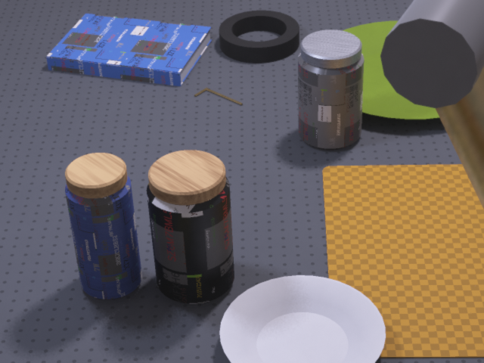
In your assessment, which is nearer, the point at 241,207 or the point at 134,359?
the point at 134,359

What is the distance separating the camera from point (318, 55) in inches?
45.14

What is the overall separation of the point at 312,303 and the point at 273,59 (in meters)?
0.492

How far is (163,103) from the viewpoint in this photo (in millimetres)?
1314

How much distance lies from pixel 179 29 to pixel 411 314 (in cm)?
61.5

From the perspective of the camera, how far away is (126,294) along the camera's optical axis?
39.89 inches

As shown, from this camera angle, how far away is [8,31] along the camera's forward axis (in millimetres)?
1494

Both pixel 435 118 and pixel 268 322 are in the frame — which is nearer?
pixel 268 322

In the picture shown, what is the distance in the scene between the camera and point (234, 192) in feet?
3.788

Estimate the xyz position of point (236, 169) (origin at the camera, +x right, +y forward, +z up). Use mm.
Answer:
(-7, 1192, 14)

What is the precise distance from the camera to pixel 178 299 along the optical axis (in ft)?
3.282

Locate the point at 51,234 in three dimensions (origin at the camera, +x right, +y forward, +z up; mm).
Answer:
(-203, 1105, -57)

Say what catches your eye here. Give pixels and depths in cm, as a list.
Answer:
- jar [190,226]: 94.4 cm

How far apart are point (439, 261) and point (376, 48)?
0.441 metres

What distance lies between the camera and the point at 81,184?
0.936m

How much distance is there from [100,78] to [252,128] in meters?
0.242

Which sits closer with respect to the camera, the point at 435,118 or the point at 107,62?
the point at 435,118

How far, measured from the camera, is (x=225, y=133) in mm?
1253
